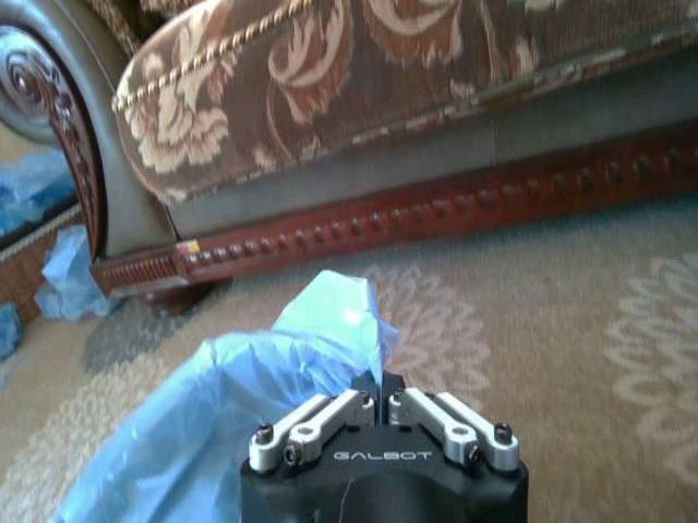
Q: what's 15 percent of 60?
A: it's 9
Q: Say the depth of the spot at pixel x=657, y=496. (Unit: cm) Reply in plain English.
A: About 37.3 cm from the camera.
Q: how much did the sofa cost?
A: can't tell from a photo
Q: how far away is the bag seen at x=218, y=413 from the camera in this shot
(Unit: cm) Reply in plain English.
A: 26.7 cm or so.
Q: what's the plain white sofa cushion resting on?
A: the cushion isn't plain white, it's brown with a cream floral pattern, and it rests on the sofa's base.
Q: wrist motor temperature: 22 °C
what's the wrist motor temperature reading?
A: the wrist motor is reading 22 °c.
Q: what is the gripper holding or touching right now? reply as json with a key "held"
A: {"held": "thin blue plastic, like a bag"}
